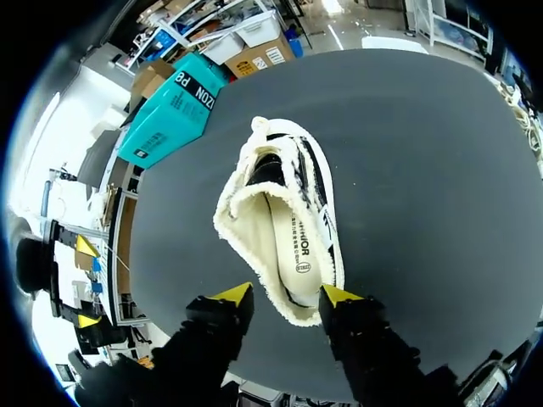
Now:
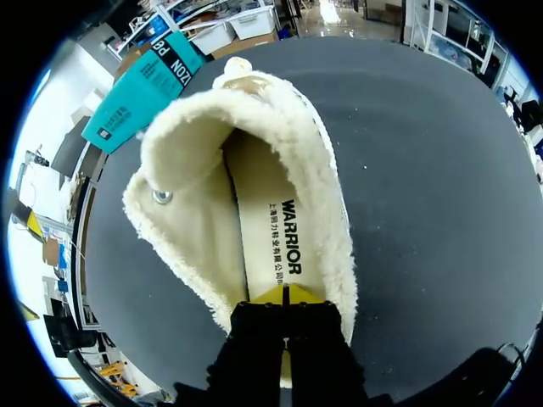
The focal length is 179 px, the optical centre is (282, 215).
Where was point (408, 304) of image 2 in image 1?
[384, 280]
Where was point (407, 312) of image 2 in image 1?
[384, 285]
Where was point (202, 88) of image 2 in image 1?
[226, 114]
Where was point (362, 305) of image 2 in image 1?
[350, 278]
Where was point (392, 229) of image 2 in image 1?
[371, 227]
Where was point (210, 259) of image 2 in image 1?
[257, 248]
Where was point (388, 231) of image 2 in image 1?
[367, 229]
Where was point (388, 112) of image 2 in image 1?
[375, 134]
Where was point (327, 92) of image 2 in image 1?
[328, 121]
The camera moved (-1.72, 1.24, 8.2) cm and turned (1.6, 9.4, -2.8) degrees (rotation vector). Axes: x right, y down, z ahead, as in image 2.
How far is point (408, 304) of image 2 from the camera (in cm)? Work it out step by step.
In image 1: (384, 280)
Lens distortion: too large to triangulate
Depth ≈ 10.4 cm
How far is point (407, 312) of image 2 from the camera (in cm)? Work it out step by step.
In image 1: (384, 285)
Lens distortion: too large to triangulate
Depth ≈ 10.2 cm
